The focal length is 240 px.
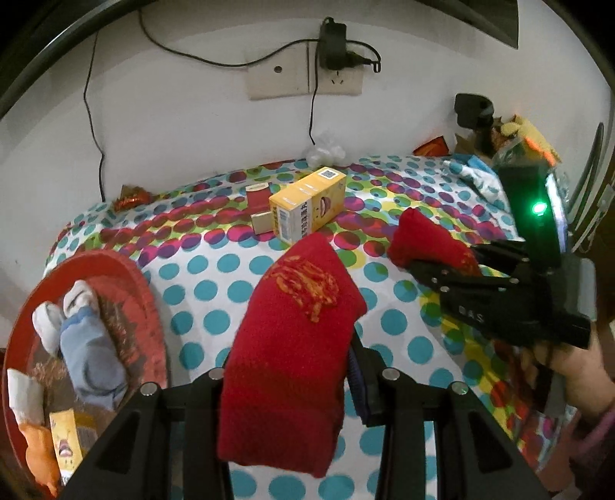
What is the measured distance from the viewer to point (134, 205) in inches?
12.07

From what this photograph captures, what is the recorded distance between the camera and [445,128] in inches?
14.07

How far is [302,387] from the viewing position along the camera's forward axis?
0.068m

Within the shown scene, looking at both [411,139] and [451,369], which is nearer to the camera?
[451,369]

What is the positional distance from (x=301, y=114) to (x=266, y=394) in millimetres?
360

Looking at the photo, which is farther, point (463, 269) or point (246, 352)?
point (463, 269)

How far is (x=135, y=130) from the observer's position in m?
0.241

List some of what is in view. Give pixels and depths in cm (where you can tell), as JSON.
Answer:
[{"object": "smaller pack", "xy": [260, 213], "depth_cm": 23.5}, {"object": "tray", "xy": [131, 284]}]

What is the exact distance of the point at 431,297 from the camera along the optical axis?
19.8 centimetres

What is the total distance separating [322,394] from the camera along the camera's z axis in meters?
0.070

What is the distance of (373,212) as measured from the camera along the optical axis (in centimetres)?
27.7

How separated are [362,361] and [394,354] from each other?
0.339ft

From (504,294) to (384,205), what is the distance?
0.201m

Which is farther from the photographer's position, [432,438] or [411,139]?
[411,139]

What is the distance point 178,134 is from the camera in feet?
0.899

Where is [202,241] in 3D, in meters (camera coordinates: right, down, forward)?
(-0.115, -0.027, 0.250)

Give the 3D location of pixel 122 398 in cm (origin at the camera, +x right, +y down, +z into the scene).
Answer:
(-15.5, 11.4, 13.2)

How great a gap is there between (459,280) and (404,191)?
0.658 ft
